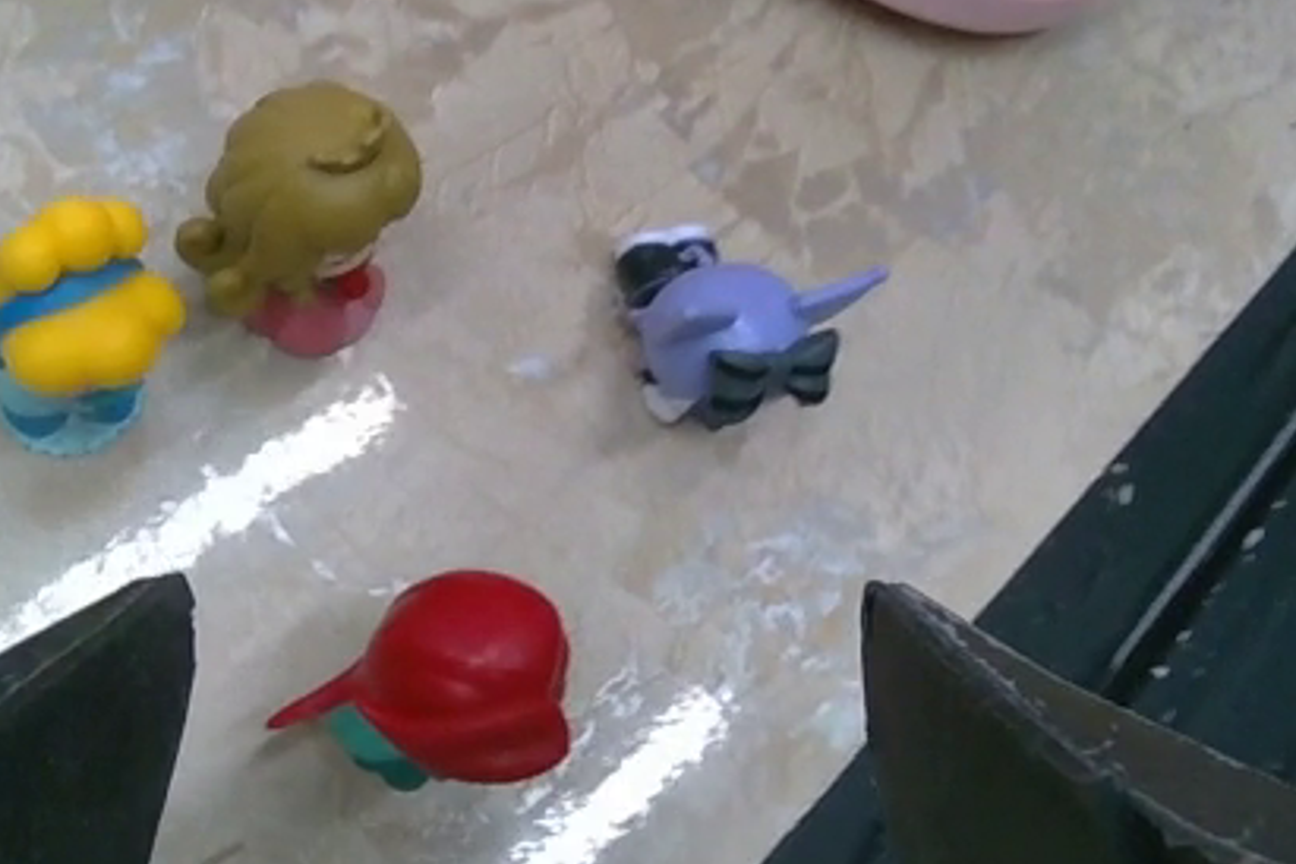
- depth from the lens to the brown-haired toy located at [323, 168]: 21 centimeters
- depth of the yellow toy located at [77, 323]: 19 centimeters
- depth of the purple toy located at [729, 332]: 24 centimeters
